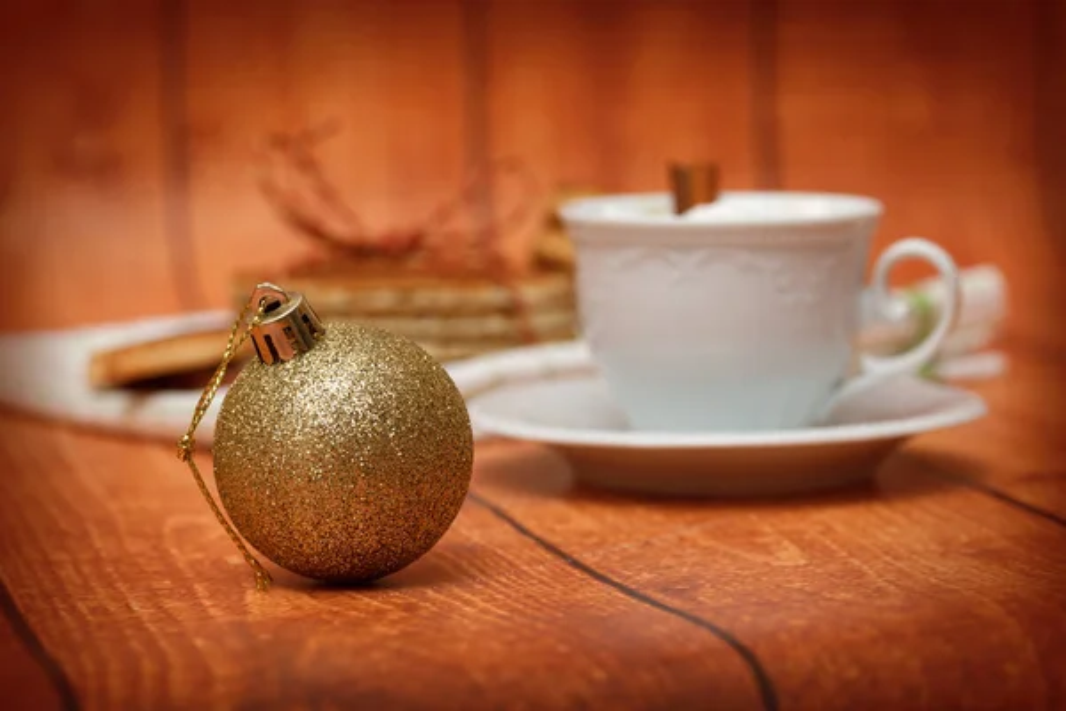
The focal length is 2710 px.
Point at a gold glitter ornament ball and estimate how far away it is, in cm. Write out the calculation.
Location: (343, 455)
Edge pixels: (226, 507), (464, 404)
Size in pixels = √((464 − 226)² + (507 − 404)²) = 259 px
Physical size ≈ 6.1 cm
Distance = focal length × physical size ÷ size in pixels = 2710 × 6.1 ÷ 259 = 63.8 cm
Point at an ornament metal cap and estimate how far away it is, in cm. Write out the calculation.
Location: (283, 324)
Edge pixels: (272, 285), (290, 359)
Size in pixels = √((290 − 272)² + (359 − 285)²) = 76 px
Physical size ≈ 1.8 cm
Distance = focal length × physical size ÷ size in pixels = 2710 × 1.8 ÷ 76 = 64.2 cm
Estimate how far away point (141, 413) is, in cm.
86.3
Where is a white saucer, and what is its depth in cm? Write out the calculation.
Location: (695, 461)
Edge pixels: (471, 413), (983, 413)
Size in pixels = 983 − 471 = 512 px
Physical size ≈ 14.2 cm
Distance = focal length × physical size ÷ size in pixels = 2710 × 14.2 ÷ 512 = 75.2 cm
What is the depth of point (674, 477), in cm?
74.3
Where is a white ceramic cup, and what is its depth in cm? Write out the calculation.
Location: (739, 306)
Edge pixels: (580, 303), (956, 306)
Size in pixels = √((956 − 580)² + (306 − 303)²) = 376 px
Physical size ≈ 10.5 cm
Distance = focal length × physical size ÷ size in pixels = 2710 × 10.5 ÷ 376 = 75.7 cm
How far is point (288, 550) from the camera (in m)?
0.637
